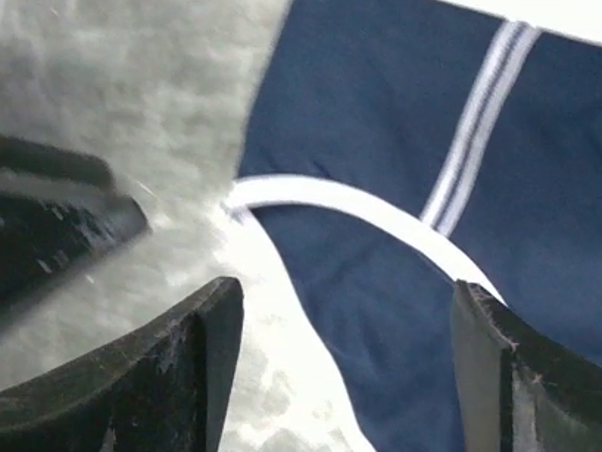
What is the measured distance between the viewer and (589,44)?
0.18 meters

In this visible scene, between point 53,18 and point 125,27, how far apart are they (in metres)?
0.03

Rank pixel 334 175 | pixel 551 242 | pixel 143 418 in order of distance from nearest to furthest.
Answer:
pixel 143 418
pixel 551 242
pixel 334 175

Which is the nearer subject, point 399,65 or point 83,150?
point 399,65

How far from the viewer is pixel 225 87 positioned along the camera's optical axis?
0.23 m

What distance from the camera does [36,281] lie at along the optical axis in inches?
7.32

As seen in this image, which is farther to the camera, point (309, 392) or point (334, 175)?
point (309, 392)

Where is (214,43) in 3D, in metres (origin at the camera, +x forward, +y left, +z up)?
(0.230, 0.030, 0.065)

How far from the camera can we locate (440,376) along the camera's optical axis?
0.752ft

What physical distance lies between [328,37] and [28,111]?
0.436 ft

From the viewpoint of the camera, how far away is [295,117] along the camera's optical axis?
0.22m

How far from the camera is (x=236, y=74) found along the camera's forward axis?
230 mm

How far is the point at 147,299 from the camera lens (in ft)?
0.89

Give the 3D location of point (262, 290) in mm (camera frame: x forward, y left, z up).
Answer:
(249, 14, -25)

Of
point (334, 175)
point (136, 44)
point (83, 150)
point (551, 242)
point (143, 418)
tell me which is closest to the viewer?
point (143, 418)

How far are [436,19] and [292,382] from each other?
147 millimetres

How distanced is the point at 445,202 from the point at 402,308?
0.04 metres

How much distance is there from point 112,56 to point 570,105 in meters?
0.17

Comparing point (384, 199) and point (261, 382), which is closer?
point (384, 199)

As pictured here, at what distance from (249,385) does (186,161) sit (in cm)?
9.3

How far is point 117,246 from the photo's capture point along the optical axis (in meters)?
0.20

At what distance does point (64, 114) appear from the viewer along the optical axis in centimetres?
26.2

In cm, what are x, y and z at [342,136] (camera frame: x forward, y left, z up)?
(21.5, -1.4, 3.0)
